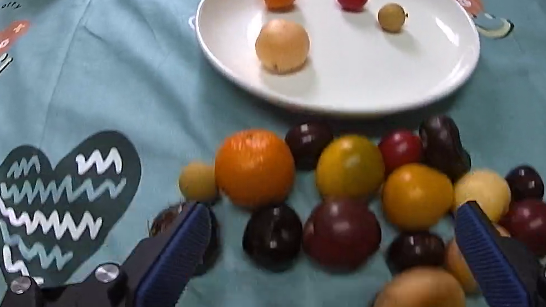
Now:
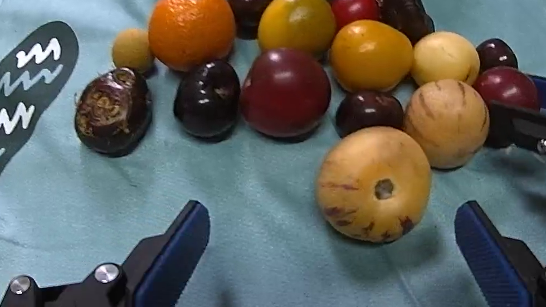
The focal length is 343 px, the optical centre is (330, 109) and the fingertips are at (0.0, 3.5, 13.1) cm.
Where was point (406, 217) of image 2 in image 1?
out of view
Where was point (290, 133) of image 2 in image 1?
[346, 268]
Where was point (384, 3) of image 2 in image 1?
[428, 146]
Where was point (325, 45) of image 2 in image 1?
[376, 186]
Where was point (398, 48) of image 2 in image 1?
[440, 192]
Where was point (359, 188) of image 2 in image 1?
out of view
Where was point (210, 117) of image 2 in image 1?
[278, 256]
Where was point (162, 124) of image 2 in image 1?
[230, 252]
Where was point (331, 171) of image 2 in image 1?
[386, 303]
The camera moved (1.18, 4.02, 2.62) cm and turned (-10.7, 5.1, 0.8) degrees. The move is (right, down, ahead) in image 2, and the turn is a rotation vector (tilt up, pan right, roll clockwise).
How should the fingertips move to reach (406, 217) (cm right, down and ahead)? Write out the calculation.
In image 1: out of view, so can't triangulate
Estimated depth ≈ 12.1 cm
Right of the camera ≈ 2.8 cm
Down from the camera ≈ 4.0 cm
From the fingertips = (right, down, depth) − fingertips = (2.8, 4.0, 12.1) − (0.0, 3.5, 13.1) = (2.8, 0.5, -1.0) cm
Between the fingers? maybe
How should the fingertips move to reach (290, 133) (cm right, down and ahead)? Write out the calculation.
In image 1: (346, 268)
Lens distortion: too large to triangulate
Estimated depth ≈ 14.8 cm
Right of the camera = (x − centre x) × depth / focal length = (290 − 330) × 14.8 / 343 = -1.7 cm
Down from the camera = (y − centre y) × depth / focal length = (133 − 109) × 14.8 / 343 = 1.0 cm
From the fingertips = (right, down, depth) − fingertips = (-1.7, 1.0, 14.8) − (0.0, 3.5, 13.1) = (-1.7, -2.5, 1.7) cm
Between the fingers? no
